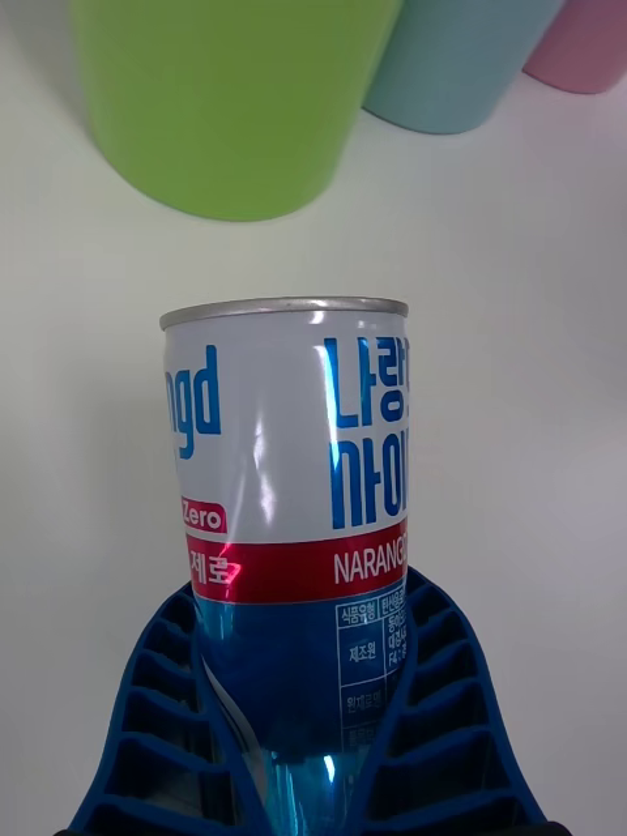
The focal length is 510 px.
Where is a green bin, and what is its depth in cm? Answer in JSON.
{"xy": [209, 109], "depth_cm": 21.9}
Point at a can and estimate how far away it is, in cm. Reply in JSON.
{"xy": [290, 453], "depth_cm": 9.0}
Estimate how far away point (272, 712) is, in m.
0.10
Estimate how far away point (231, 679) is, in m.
0.10
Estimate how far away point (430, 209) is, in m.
0.34
